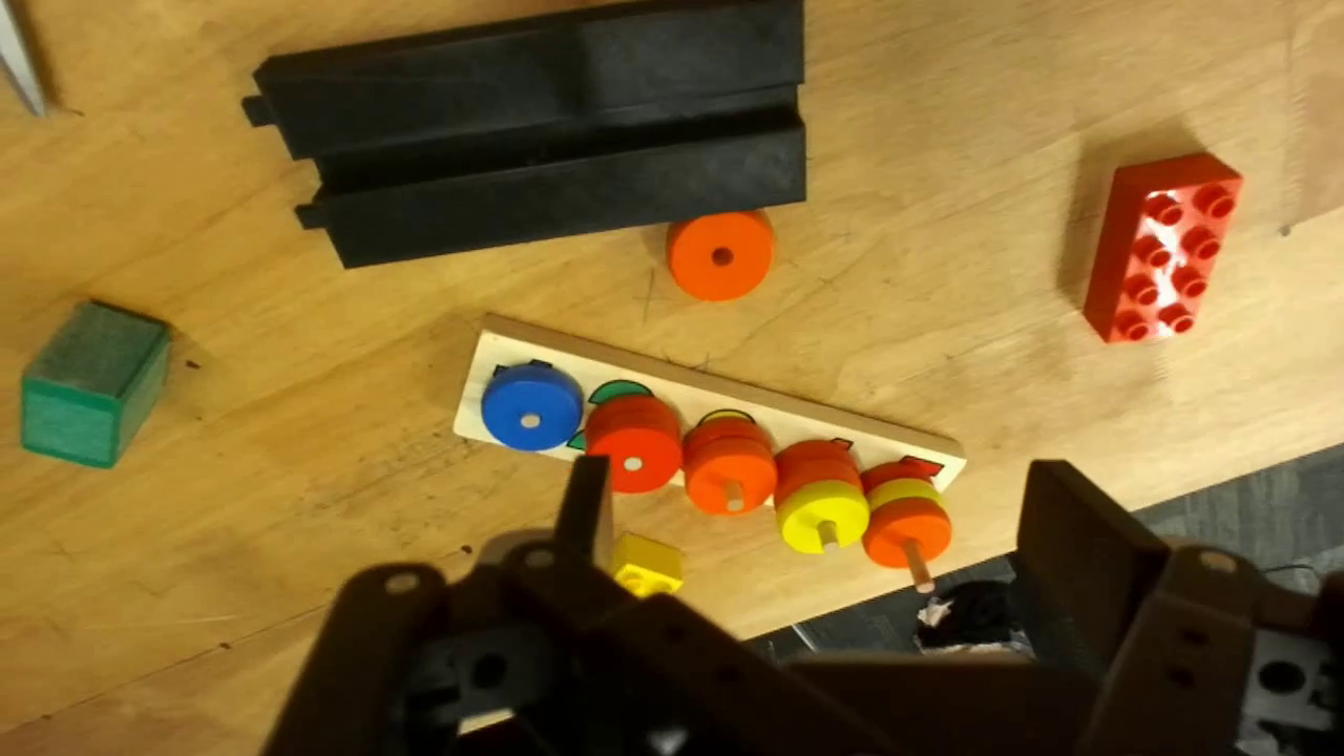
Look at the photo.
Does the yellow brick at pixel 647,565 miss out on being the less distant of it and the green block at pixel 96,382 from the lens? yes
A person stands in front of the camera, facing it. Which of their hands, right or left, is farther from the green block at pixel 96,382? left
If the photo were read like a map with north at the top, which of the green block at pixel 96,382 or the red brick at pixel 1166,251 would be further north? the red brick
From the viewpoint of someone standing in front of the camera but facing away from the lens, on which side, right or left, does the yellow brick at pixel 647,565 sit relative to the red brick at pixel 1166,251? left
